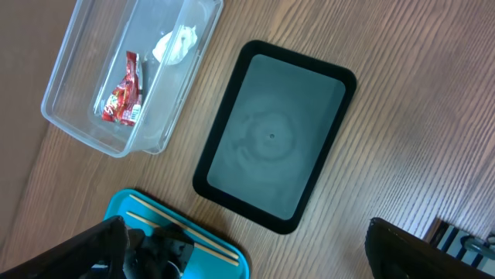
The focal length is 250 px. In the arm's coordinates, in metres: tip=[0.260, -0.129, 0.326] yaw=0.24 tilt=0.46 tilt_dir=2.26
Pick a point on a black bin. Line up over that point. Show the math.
Black bin: pixel (271, 136)
Where the gripper would land: (288, 156)
Error right in the picture ≈ -0.029 m
Error up in the picture ≈ 0.033 m
Picture right, in the arm's axes = (cos(yaw), sin(yaw)) = (cos(0.24), sin(0.24)) = (0.971, 0.238)
Picture up, in the arm's axes = (-sin(yaw), cos(yaw)) = (-0.238, 0.971)
Move = error right × picture right + error up × picture up = -0.029 × (0.971, 0.238) + 0.033 × (-0.238, 0.971) = (-0.036, 0.025) m
Goal = tip + move = (0.260, -0.129) + (-0.036, 0.025) = (0.224, -0.104) m
Distance to move = √((-0.036)² + 0.025²) = 0.044 m
Lined up already (within 0.02 m)? 0.044 ≥ 0.02, so no
